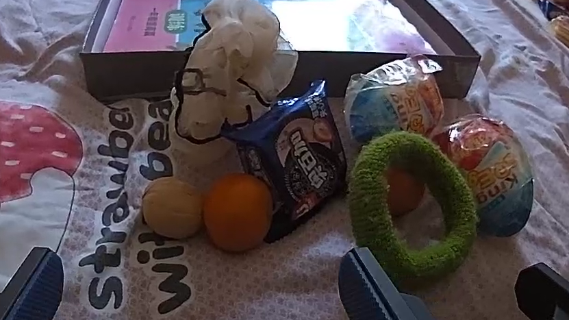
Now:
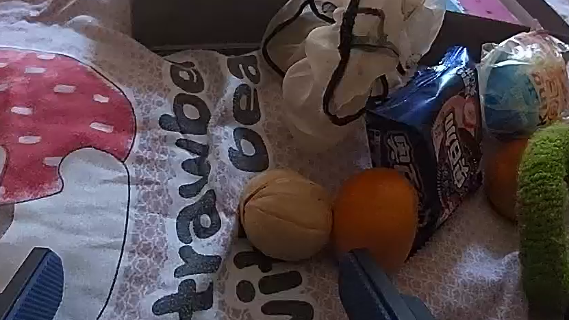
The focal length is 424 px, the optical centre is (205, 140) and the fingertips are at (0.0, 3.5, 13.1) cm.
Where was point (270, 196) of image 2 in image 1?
[153, 192]
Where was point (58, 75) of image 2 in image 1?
[32, 119]
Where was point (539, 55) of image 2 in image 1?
[403, 78]
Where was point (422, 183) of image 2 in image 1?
[272, 184]
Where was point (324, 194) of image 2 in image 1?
[197, 191]
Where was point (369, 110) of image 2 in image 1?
[225, 133]
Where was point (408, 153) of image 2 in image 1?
[258, 162]
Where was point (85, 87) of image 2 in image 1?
[50, 127]
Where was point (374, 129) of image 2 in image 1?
[239, 146]
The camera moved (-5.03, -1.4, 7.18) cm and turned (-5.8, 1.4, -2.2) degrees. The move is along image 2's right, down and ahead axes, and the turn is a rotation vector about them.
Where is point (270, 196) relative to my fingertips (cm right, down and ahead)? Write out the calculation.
Same point in image 1: (153, 192)
Lens distortion: small
Without the rotation = (153, 192) rotated by (5.8, -1.4, 2.2) degrees = (142, 147)
Disparity in x = 142 - 270 = -128 px
Pixels from centre = 142 - 205 = -63 px
Depth = (focal length * move right - pixels from centre * move ahead) / disparity = (424 * (-5.03) - (-63) * 7.18) / (-128) = (-2132.72 - (-452.34)) / (-128) = -1680.38 / (-128) = 13.1 cm
Right of the camera = (x - centre x) * depth / focal length = (270 - 205) * 13.1 / 424 = 2.0 cm
Down from the camera = (y - centre y) * depth / focal length = (196 - 140) * 13.1 / 424 = 1.7 cm
From the fingertips = (right, down, depth) - fingertips = (2.0, 1.7, 13.1) - (0.0, 3.5, 13.1) = (2.0, -1.8, 0.0) cm
If I closed now, would that point be between the fingertips? maybe
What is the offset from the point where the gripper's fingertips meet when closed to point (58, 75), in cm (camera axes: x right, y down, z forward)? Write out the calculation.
Same point in image 1: (32, 119)
Lens distortion: too large to triangulate
Estimated depth ~ 17.4 cm
Right of the camera ~ -6.4 cm
Down from the camera ~ -2.8 cm
From the fingertips = (right, down, depth) - fingertips = (-6.4, -2.8, 17.4) - (0.0, 3.5, 13.1) = (-6.4, -6.3, 4.3) cm
If I closed now, would that point be between the fingertips? no
